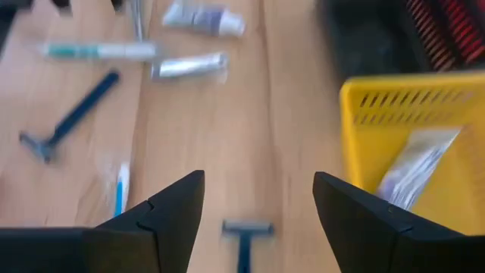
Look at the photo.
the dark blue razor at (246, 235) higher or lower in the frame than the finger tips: lower
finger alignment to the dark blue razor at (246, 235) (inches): left: 0.2, down: 3.4
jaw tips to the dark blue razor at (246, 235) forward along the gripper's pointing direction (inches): 2.4
